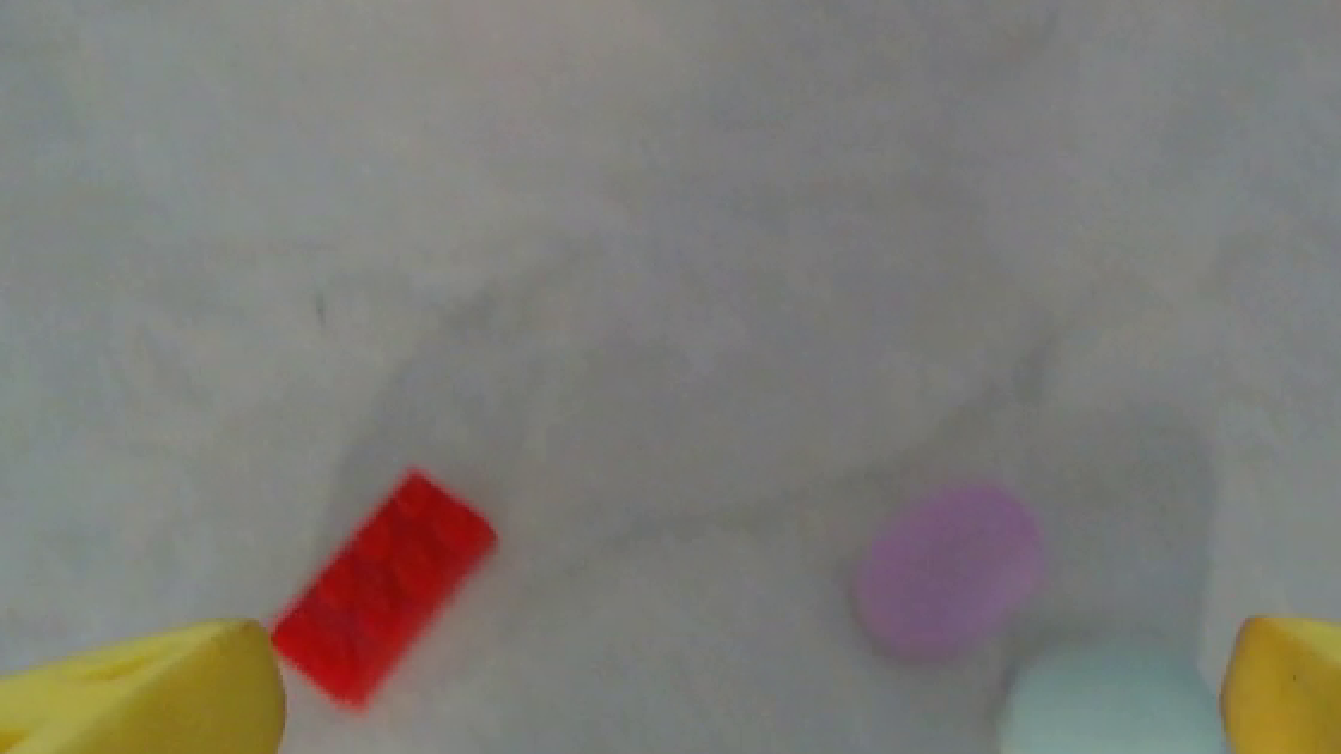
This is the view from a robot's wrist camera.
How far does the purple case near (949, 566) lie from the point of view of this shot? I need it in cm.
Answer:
27.4
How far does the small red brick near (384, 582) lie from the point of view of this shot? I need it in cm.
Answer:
27.1
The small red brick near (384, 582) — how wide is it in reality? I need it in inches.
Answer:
1.3
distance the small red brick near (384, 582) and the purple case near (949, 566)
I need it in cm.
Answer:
16.4
